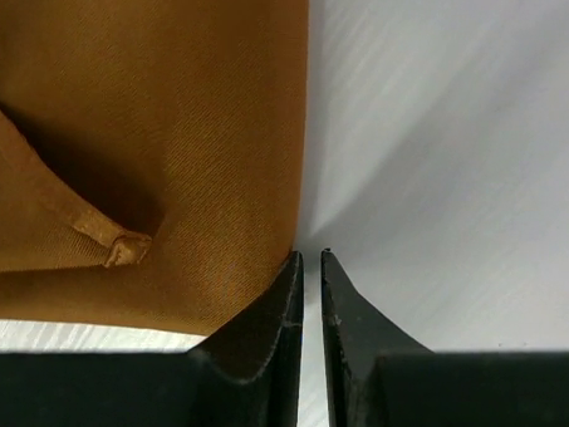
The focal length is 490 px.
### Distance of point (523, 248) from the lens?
146 millimeters or so.

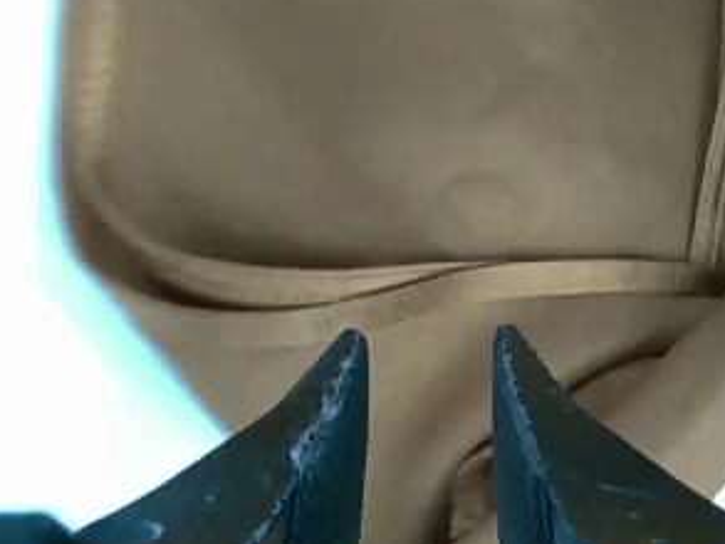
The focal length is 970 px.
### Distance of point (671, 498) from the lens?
88 millimeters or so.

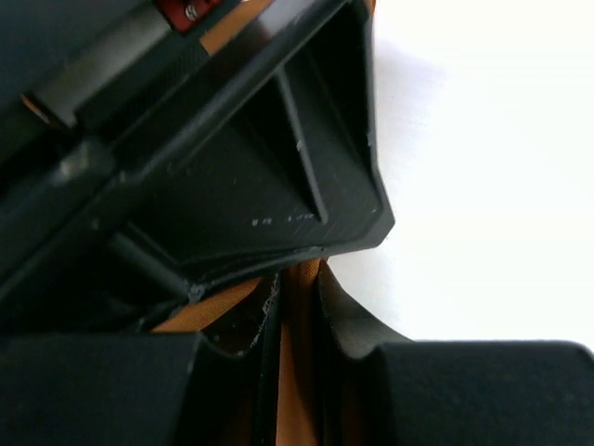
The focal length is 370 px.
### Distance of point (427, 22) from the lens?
156 millimeters or so.

